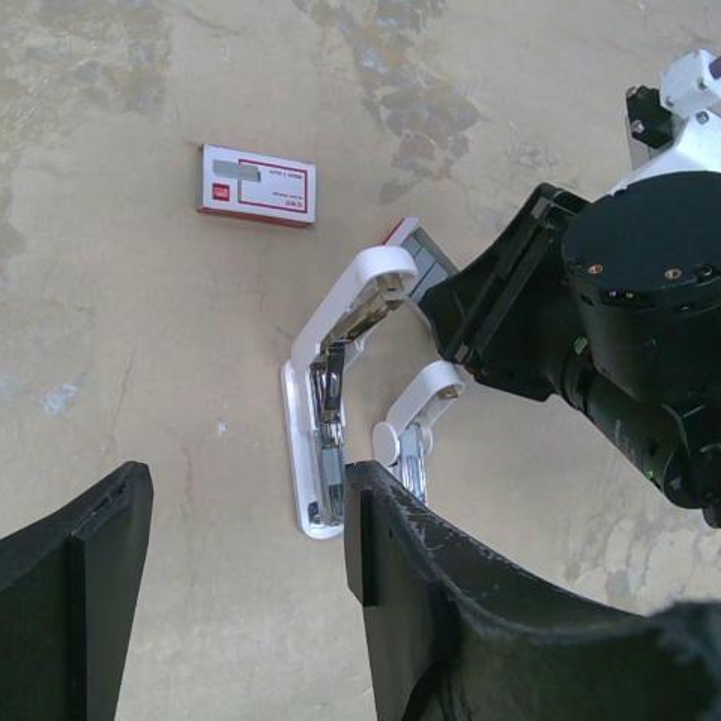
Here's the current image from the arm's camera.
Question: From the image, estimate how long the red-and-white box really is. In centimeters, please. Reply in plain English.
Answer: Tip to tip, the red-and-white box measures about 6.7 centimetres.

